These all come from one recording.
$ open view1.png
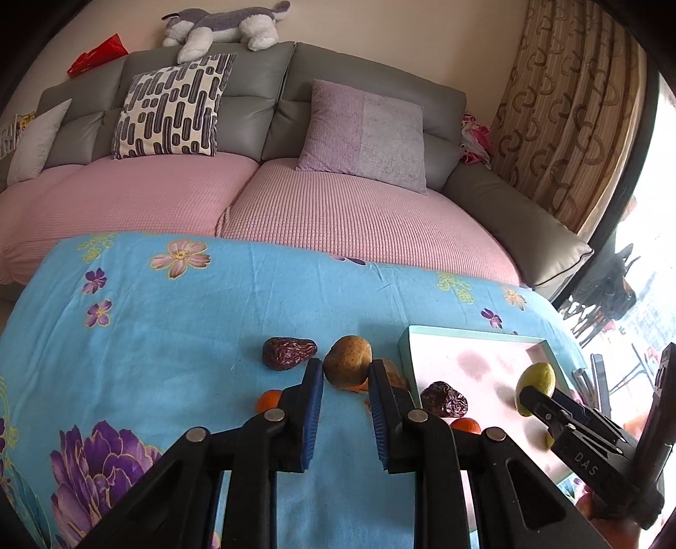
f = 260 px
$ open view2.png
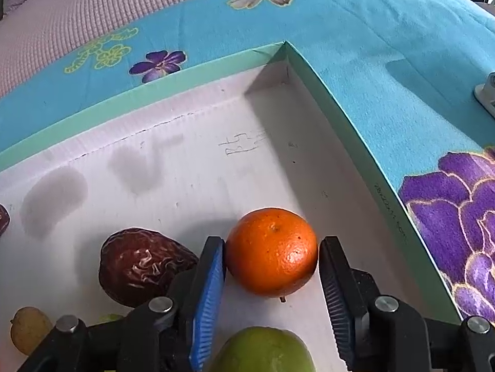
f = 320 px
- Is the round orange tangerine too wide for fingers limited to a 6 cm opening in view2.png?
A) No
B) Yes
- A) No
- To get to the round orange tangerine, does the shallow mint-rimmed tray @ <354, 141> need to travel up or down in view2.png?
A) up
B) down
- B) down
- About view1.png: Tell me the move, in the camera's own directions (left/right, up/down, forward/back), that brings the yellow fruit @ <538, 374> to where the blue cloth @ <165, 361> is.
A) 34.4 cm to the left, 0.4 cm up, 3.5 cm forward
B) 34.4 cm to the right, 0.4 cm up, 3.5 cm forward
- A) 34.4 cm to the left, 0.4 cm up, 3.5 cm forward
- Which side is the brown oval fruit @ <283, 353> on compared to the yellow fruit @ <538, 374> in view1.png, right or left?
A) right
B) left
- B) left
